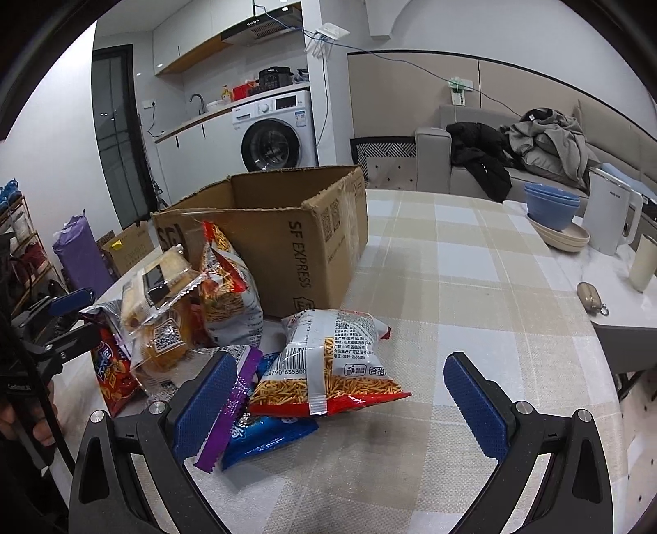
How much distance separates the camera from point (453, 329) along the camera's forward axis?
0.636ft

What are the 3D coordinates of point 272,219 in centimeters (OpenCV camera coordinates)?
(-4.5, -4.3, 15.8)

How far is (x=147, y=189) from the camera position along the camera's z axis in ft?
7.119

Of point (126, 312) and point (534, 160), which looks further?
point (534, 160)

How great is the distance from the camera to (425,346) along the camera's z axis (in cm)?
18.4

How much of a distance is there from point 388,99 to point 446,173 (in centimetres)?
115.7

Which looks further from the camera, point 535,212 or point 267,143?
point 267,143

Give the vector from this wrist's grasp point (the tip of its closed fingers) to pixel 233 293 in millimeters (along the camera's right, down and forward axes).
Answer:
(-62, -31, 5)

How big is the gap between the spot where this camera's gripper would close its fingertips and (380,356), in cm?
6.1

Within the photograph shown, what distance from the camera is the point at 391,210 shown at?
40.7 cm

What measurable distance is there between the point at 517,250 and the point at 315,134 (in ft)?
5.731

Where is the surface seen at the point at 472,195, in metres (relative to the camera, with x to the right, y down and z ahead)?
(0.781, -0.526, 1.279)

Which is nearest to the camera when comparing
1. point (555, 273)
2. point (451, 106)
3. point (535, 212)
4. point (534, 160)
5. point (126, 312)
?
point (126, 312)

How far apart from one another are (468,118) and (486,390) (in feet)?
7.484

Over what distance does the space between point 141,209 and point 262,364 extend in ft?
10.409

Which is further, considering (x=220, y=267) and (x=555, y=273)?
(x=555, y=273)

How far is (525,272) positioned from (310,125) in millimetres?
1796

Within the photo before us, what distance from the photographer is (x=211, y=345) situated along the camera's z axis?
16.0 centimetres

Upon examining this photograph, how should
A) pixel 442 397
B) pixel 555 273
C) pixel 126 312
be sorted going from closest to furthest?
1. pixel 126 312
2. pixel 442 397
3. pixel 555 273

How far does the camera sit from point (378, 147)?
2.115 meters

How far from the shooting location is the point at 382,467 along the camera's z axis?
0.375 ft

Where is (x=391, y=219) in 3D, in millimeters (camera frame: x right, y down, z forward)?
(79, -99, 374)

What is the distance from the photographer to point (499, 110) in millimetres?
1475

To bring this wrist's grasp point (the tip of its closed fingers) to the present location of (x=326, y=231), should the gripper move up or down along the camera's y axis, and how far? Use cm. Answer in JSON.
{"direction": "up", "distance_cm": 7.3}

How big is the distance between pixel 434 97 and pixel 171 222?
7.707 ft

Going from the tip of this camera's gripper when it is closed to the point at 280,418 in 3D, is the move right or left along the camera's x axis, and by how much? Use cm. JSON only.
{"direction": "left", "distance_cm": 3.4}

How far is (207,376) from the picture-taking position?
0.080m
